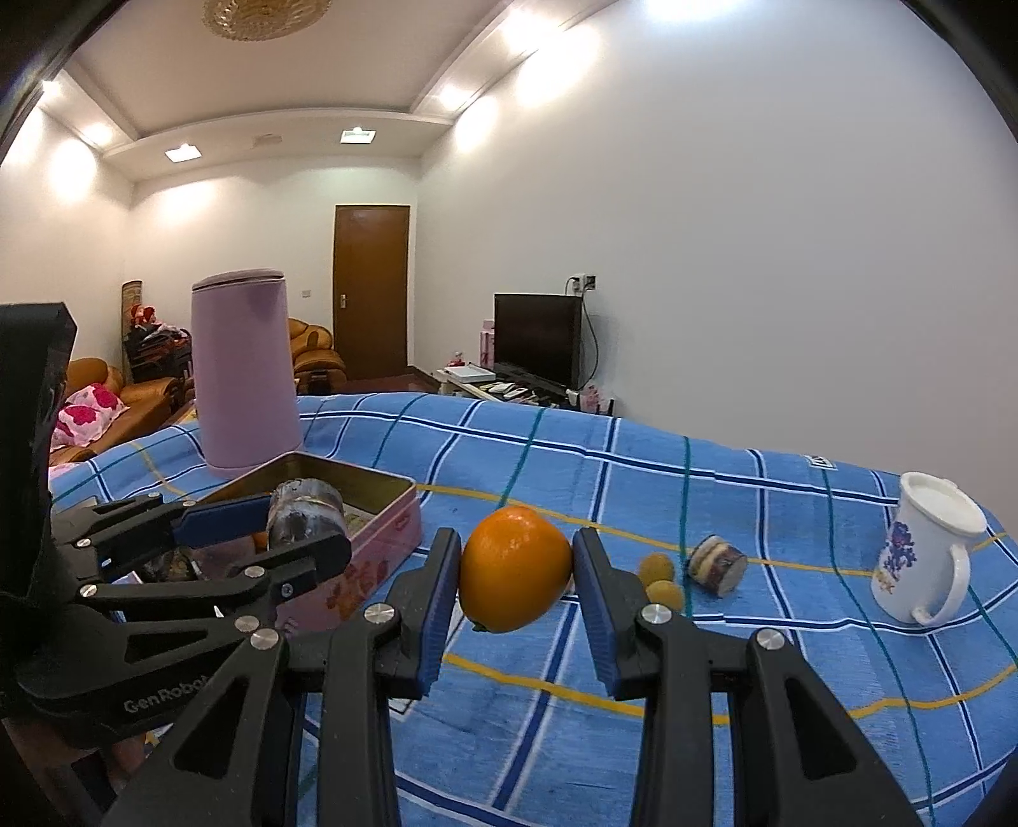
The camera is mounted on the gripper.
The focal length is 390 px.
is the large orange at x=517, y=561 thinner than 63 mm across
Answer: Yep
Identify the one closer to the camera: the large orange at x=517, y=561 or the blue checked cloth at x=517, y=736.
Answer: The large orange
